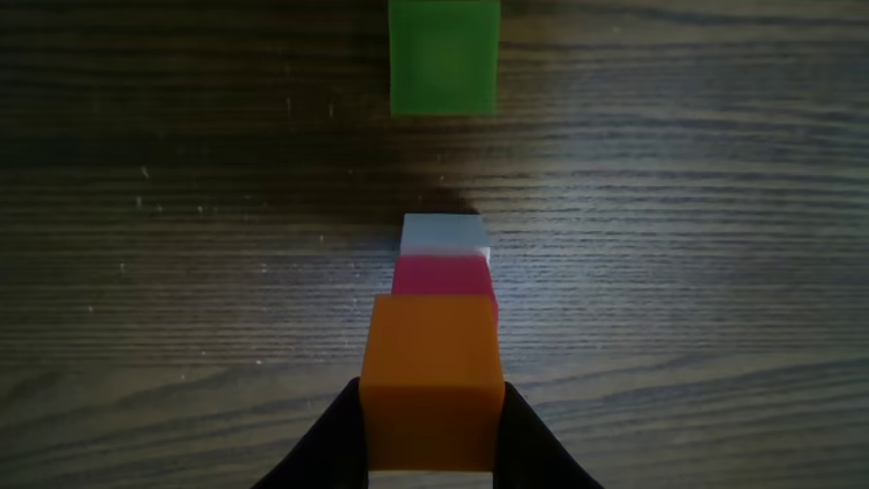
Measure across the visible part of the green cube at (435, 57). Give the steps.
True size ≈ 2.5 cm
Edge pixels: (390, 57), (497, 57)
Size in pixels = 497 − 390 = 107 px
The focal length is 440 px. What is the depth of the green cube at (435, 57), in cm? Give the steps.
Depth = focal length × true size / size in pixels = 440 × 2.5 / 107 = 10.3 cm
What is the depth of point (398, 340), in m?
0.089
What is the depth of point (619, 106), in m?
0.134
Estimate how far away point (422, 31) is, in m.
0.101
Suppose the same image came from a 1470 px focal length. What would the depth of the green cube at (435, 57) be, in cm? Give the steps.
Depth = focal length × true size / size in pixels = 1470 × 2.5 / 107 = 34.3 cm
